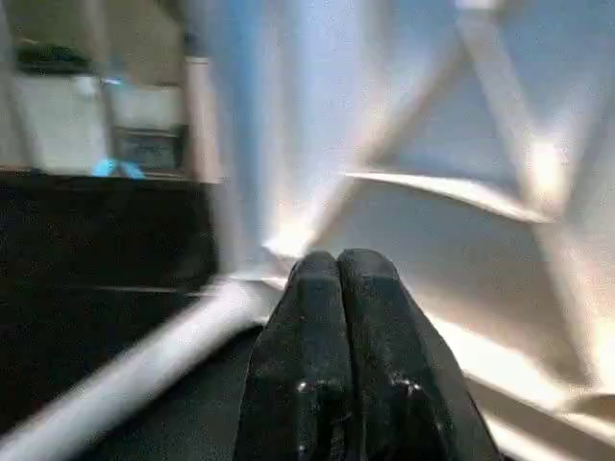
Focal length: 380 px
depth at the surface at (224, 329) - 33.3 centimeters
